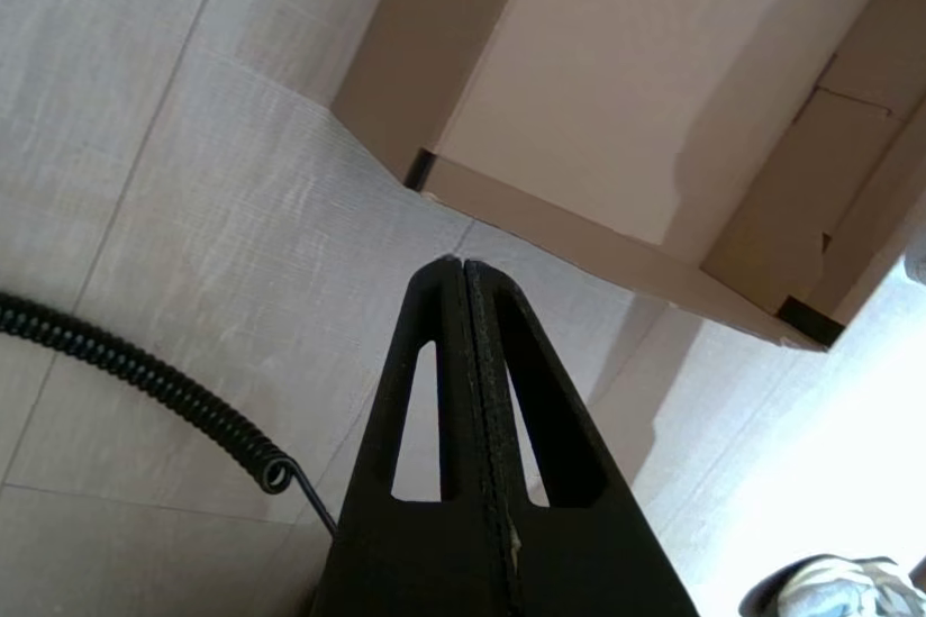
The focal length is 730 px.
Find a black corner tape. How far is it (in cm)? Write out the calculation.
Pixel: (799, 315)
Edges: (782, 305), (837, 338)
Apparent span = sqrt((837 - 782)^2 + (338 - 305)^2) = 64 px
Physical span ≈ 3.9 cm
Depth = focal length * physical span / apparent span = 730 * 3.9 / 64 = 44.5 cm
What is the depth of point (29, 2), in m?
0.327
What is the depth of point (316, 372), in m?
0.478
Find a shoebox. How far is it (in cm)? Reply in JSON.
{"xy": [674, 82], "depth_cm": 45.4}
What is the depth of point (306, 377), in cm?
47.8
